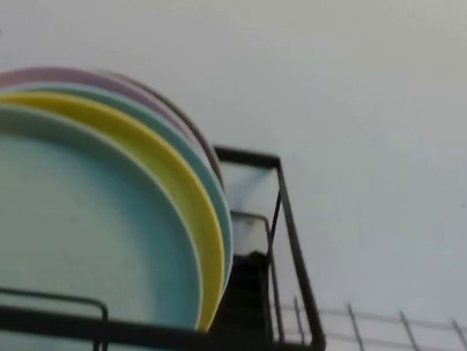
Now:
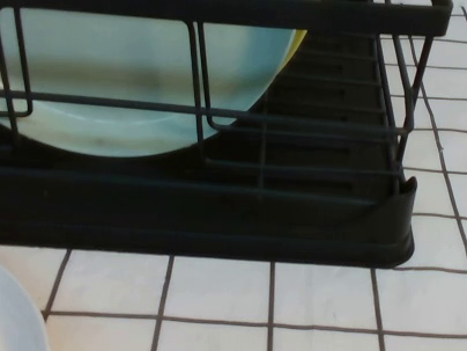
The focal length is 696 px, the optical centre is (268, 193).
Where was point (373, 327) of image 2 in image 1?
out of view
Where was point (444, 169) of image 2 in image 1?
out of view
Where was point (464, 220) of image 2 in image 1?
out of view
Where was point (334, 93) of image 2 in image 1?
out of view
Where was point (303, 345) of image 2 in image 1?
out of view
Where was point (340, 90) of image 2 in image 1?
out of view
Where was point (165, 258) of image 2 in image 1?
out of view
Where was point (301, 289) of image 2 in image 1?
out of view
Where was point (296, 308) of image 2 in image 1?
out of view
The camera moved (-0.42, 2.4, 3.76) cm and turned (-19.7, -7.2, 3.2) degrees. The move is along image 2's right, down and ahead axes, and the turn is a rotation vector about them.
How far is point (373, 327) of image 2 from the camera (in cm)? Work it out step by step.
Match in image 1: out of view, so can't triangulate
Depth by eye ≈ 27.8 cm
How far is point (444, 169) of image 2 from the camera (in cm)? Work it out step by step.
Match in image 1: out of view, so can't triangulate
Depth by eye ≈ 35.7 cm
